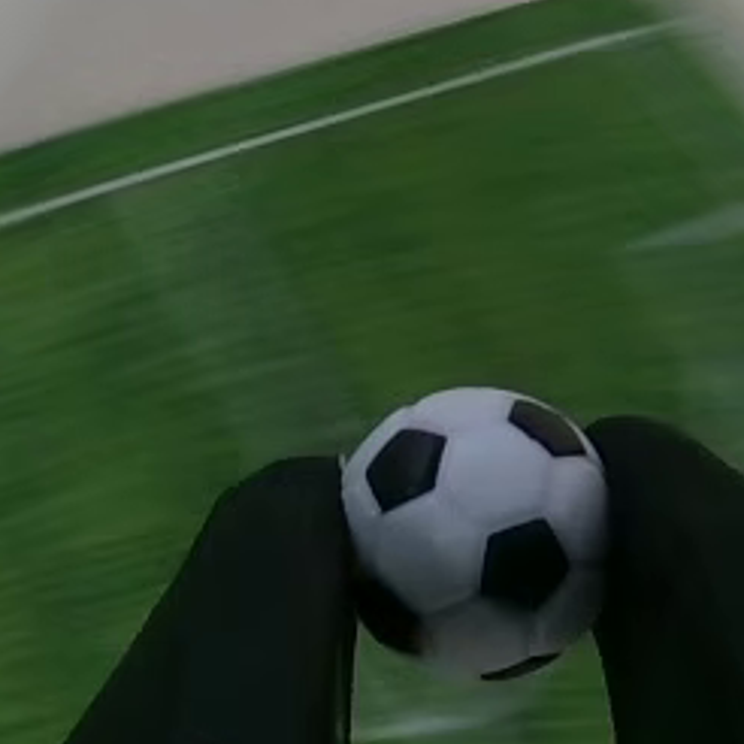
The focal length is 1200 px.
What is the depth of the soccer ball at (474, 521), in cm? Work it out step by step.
Actual size ≈ 2.2 cm
Opposite edges: (474, 388), (474, 675)
Size in pixels = 675 - 388 = 287 px
Distance from the camera = focal length × actual size / size in pixels = 1200 × 2.2 / 287 = 9.2 cm
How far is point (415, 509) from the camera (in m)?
0.09
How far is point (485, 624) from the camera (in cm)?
8.7
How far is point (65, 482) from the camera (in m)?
0.18
